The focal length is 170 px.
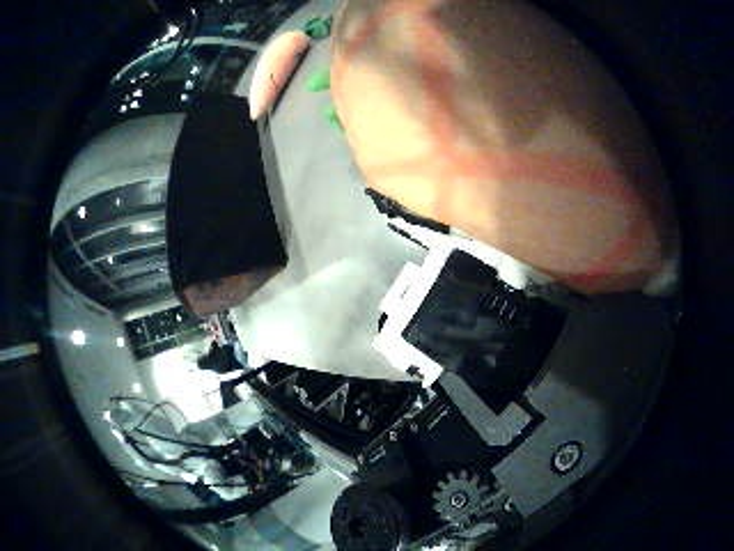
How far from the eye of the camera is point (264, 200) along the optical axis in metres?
0.208

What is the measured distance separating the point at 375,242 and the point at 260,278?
0.595 ft

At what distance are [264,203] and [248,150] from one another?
105 mm

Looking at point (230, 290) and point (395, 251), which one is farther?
point (230, 290)

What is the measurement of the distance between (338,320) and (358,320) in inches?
1.13

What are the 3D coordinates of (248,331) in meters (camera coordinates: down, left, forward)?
(0.178, 0.343, 0.439)

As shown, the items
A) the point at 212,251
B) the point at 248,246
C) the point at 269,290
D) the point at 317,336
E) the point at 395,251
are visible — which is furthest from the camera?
the point at 269,290

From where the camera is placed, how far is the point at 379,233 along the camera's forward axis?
12.6 centimetres

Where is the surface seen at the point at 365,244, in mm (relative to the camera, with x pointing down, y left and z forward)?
(-21, -1, 135)

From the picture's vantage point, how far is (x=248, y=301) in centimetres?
36.6

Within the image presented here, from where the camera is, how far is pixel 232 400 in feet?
2.054

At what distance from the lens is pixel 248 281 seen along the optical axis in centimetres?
20.6

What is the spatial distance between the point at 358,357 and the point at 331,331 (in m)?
0.041

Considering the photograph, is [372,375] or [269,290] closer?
[372,375]

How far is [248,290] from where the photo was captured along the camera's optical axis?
0.264m

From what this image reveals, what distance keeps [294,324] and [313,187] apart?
185 mm

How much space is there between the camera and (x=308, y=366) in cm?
24.1

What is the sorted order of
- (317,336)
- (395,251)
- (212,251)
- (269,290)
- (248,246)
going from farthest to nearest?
(269,290) → (317,336) → (248,246) → (212,251) → (395,251)

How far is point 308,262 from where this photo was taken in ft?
0.605

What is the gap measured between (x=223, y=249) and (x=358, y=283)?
0.492 ft

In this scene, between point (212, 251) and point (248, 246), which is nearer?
point (212, 251)

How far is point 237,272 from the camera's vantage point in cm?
16.0

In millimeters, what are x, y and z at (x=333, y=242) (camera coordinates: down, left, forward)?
(-27, 28, 156)
